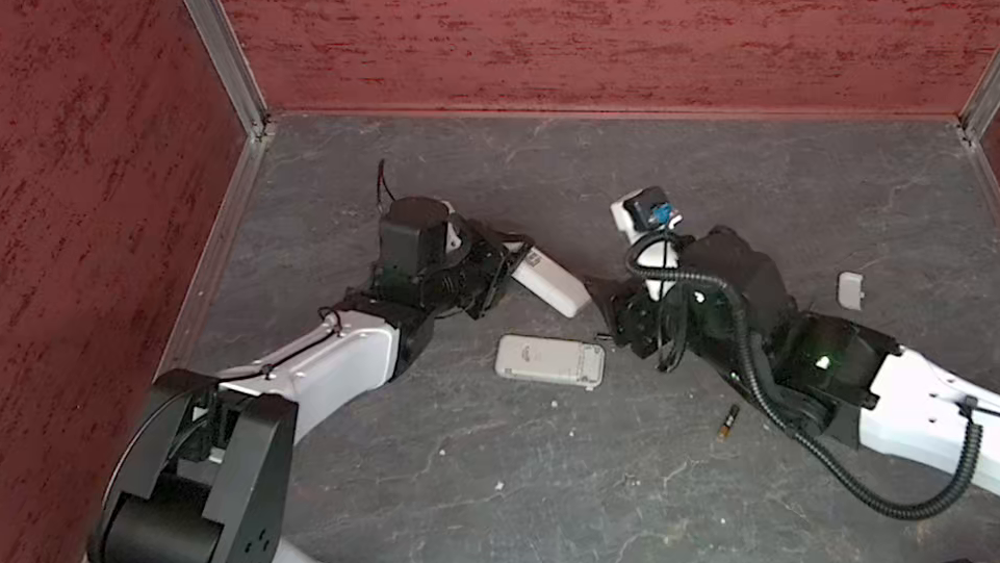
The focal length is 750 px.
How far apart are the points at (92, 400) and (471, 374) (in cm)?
42.9
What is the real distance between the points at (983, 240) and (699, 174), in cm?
41.8
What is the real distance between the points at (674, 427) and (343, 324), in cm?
45.3
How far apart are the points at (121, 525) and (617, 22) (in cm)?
87.6
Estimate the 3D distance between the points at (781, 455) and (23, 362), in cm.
81.9
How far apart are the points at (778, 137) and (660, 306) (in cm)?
64.7
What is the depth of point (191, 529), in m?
0.443
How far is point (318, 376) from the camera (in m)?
0.550
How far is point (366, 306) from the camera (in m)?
0.677
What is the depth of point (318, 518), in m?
0.837
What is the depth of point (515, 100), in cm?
126.0
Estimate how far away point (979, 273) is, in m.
1.056
